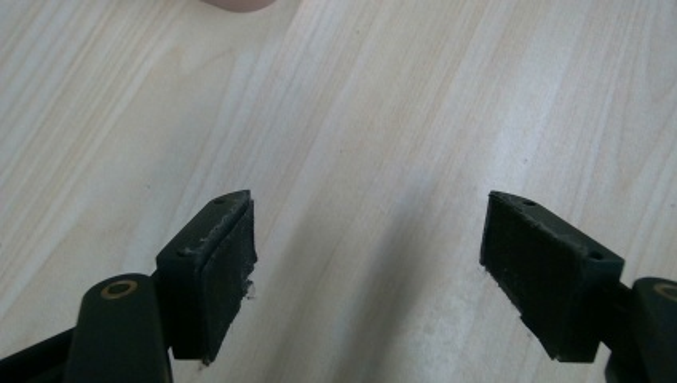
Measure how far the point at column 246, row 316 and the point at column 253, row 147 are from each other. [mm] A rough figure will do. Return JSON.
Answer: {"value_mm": 64}
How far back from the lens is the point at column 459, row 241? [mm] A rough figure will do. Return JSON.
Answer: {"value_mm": 133}
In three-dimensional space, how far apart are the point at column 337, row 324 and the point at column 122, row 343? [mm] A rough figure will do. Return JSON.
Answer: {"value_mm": 87}
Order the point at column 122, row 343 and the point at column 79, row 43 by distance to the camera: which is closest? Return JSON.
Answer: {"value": "point at column 122, row 343"}
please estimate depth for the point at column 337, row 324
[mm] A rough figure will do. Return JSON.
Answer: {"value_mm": 128}
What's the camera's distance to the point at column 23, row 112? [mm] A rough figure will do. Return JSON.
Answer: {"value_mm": 139}
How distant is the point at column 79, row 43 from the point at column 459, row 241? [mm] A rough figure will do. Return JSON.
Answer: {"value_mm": 174}
